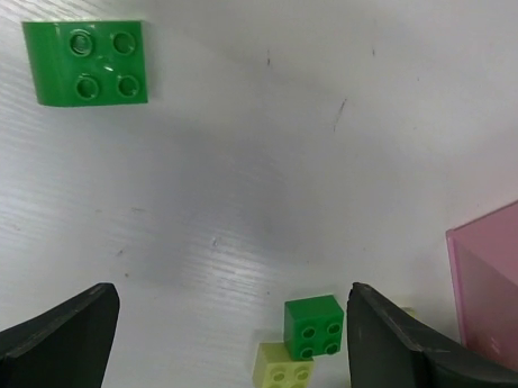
Ranking the objects by how close they appear to the image's bottom edge, closest first, does the longer yellow-green brick at (x=281, y=377) rank above the green lego at (x=85, y=63)?
yes
Flicking between left and right images of a stereo camera here, which would appear to jump less: the green lego at (x=85, y=63) or the longer yellow-green brick at (x=281, y=377)?
the longer yellow-green brick
Holding the green lego at (x=85, y=63) still, which way must the gripper be shifted, left or right as the camera sees it, to end up at the green lego at (x=85, y=63)?
left
Would it be wrong to deny that the longer yellow-green brick at (x=281, y=377) is to the right of the green lego at (x=85, y=63), from the camera's perspective?
yes
